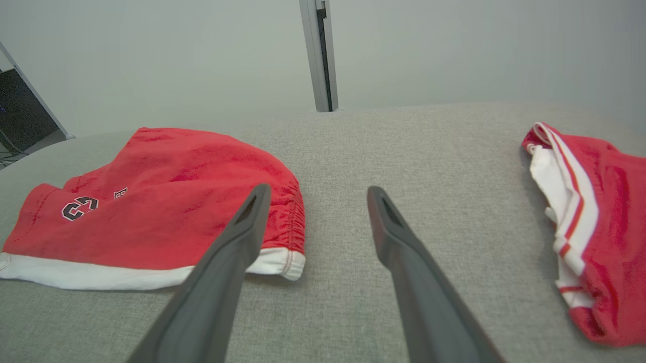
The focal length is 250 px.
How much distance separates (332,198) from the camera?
0.219 m

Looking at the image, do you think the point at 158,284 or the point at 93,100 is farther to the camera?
the point at 93,100

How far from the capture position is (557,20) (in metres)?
0.490

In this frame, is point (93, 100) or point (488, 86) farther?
point (93, 100)

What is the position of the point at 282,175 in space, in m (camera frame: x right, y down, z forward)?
(-0.030, -0.002, 0.194)

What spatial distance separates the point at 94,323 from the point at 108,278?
0.101ft

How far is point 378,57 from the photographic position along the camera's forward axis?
600 millimetres

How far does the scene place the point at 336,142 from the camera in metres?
0.301

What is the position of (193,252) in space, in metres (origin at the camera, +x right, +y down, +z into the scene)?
(-0.090, 0.053, 0.173)

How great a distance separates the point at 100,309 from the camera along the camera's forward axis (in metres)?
0.169

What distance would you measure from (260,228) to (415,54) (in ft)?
2.075

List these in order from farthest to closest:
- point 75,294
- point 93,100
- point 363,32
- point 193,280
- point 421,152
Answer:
point 93,100, point 363,32, point 421,152, point 75,294, point 193,280

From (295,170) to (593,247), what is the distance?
23.2cm

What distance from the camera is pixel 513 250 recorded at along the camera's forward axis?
162 millimetres

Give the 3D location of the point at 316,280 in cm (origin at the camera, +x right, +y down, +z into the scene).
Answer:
(-0.3, 6.9, 16.3)

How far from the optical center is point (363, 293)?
0.153 meters

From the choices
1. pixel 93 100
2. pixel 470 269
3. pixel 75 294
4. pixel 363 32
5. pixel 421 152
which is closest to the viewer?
pixel 470 269

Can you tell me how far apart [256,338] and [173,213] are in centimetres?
10.6

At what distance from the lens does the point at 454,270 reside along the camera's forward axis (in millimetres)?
157

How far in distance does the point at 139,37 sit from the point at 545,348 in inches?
35.95

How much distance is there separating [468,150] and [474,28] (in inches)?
17.65

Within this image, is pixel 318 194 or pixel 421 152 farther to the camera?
pixel 421 152

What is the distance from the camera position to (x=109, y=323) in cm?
16.1
